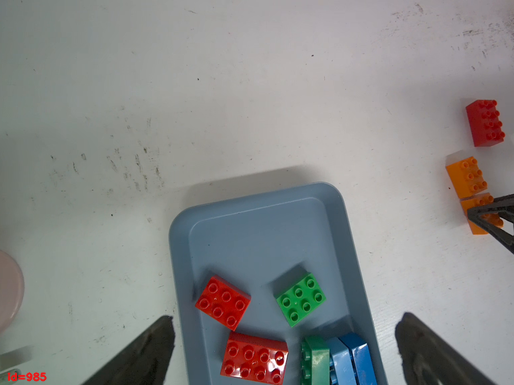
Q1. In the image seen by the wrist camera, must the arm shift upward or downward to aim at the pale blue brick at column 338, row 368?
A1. Down.

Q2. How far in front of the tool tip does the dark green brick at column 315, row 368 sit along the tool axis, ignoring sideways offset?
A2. 66 mm.

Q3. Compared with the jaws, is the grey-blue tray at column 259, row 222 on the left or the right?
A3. Left.

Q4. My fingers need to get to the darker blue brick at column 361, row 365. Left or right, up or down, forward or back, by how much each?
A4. Right: 76 mm, down: 163 mm and forward: 73 mm.

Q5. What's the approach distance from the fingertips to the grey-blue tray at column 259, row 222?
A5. 168 mm.

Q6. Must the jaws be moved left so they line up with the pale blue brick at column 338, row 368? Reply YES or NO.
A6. NO.

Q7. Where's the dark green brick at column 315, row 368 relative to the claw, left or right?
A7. Right.

